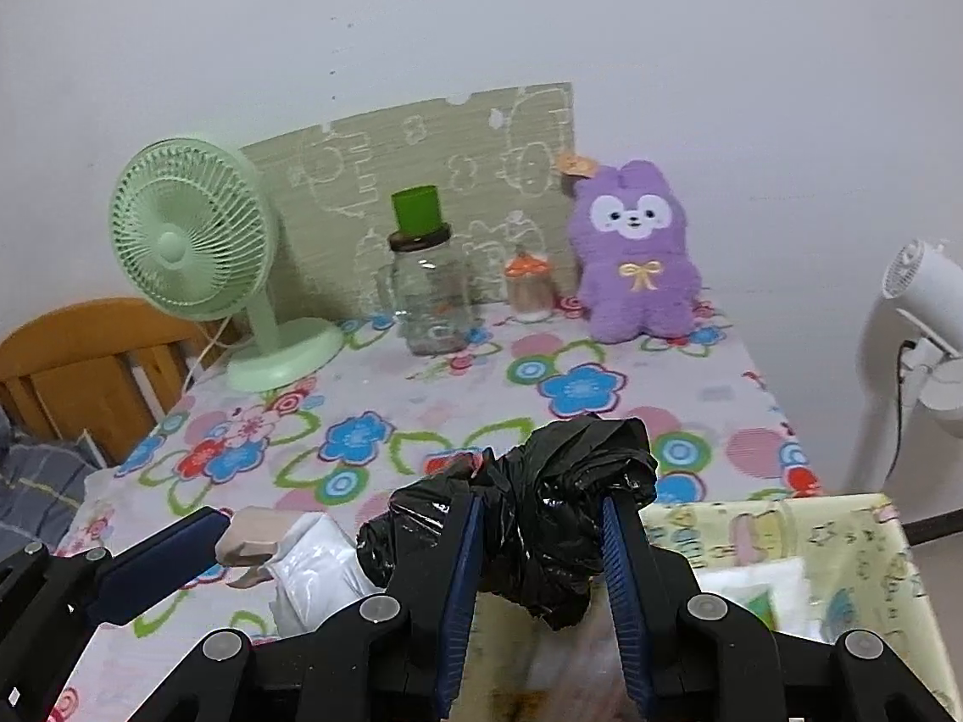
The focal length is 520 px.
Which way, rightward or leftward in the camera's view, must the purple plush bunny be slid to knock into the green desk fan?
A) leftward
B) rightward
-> A)
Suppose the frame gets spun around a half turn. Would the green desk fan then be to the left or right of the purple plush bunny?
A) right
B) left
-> A)
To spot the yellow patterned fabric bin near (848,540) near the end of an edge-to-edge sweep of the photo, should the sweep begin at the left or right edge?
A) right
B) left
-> B)
